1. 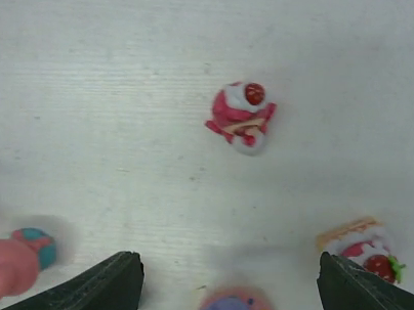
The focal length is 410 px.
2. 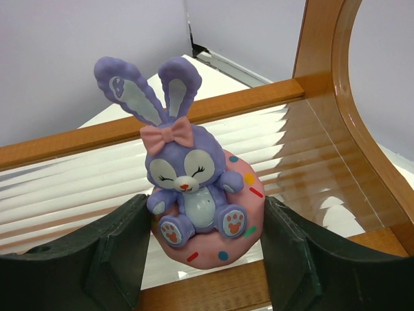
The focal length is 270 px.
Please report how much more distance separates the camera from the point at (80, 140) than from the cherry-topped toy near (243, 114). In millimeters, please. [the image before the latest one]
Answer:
Roughly 64 millimetres
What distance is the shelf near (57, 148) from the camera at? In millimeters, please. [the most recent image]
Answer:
Roughly 196 millimetres
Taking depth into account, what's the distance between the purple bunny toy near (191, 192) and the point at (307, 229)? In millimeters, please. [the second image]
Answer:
Roughly 52 millimetres
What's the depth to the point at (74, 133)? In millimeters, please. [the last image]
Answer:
Roughly 202 millimetres
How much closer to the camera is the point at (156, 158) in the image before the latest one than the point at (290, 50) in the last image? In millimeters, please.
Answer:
110 millimetres
